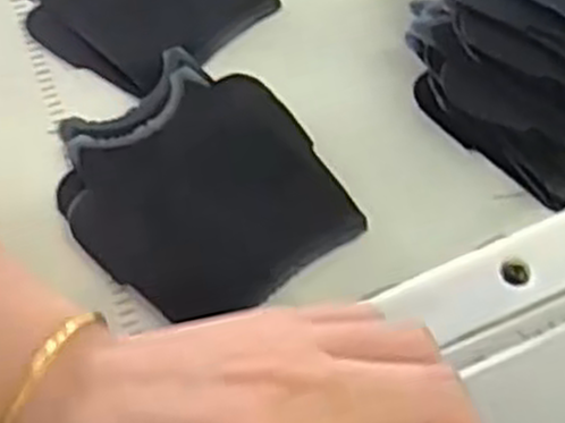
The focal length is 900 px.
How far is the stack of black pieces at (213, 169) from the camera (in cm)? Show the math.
Edges: (166, 53), (312, 264)
Physical span ≈ 11.2 cm
Apparent span = sqrt((312 - 166)^2 + (264 - 53)^2) = 257 px
Depth = focal length * physical span / apparent span = 900 * 11.2 / 257 = 39.2 cm
